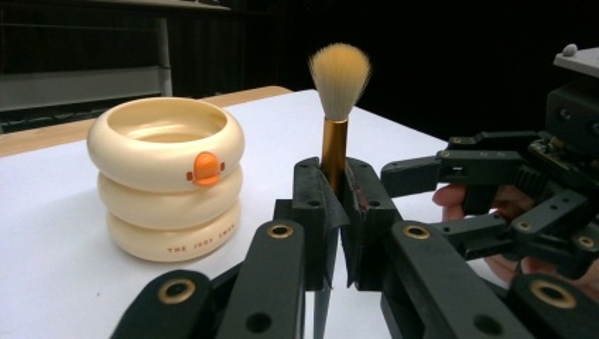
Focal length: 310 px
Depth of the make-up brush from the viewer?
That's 0.088 m.
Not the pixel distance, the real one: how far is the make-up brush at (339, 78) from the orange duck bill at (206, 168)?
Straight line: 0.126 m.
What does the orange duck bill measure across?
0.017 m or so.
